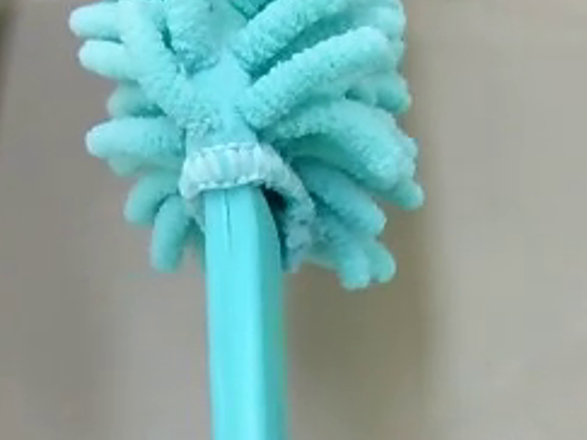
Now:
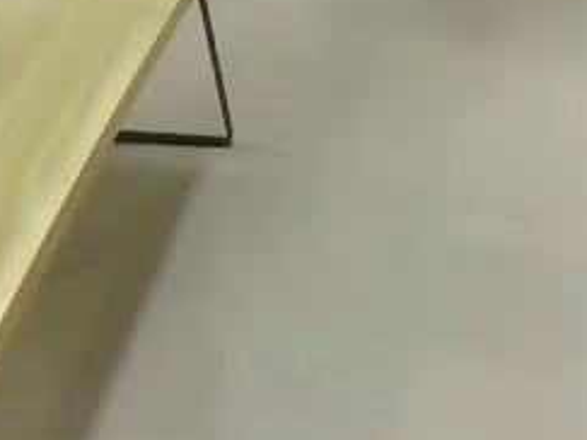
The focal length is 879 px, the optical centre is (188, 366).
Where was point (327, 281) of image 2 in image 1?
hidden
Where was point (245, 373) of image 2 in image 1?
[126, 318]
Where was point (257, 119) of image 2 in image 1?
out of view
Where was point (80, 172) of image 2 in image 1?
out of view
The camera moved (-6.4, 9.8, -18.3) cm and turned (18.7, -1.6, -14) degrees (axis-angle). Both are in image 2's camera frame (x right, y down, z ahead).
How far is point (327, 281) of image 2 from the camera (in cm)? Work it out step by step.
In image 1: hidden, so can't triangulate
Depth by eye ≈ 60.9 cm
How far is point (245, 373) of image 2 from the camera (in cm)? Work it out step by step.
In image 1: (126, 318)
Lens distortion: small
Without the rotation = (126, 318) rotated by (-18.7, 1.6, 14) degrees = (127, 597)
Disparity in y = 597 - 373 = 224 px
Pixels from centre = 597 - 366 = 231 px
Depth = (focal length * move down - pixels from centre * move ahead) / disparity = (879 * 9.8 - 231 * (-18.3)) / 224 = (8614.2 - (-4227.3)) / 224 = 12841.5 / 224 = 57.3 cm
